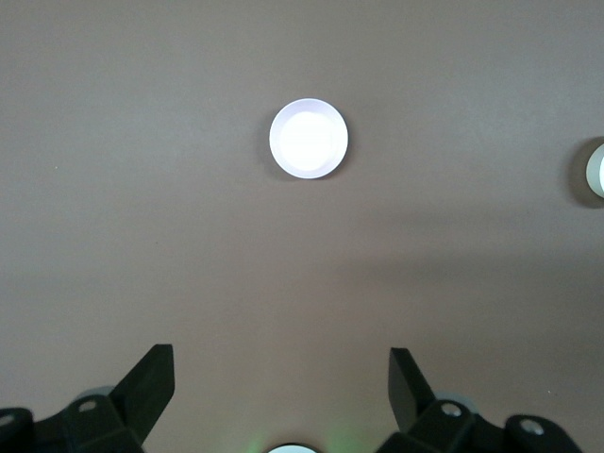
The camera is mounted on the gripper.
Q1. Determine the physical width of the white bowl seen at 309,132. In centimeters, please. Leave out the unit.
A1. 12.4

Q2. Can you tell how far the white bowl seen at 309,132 is from the camera, in centimeters? Leave out the unit.
A2. 59.5

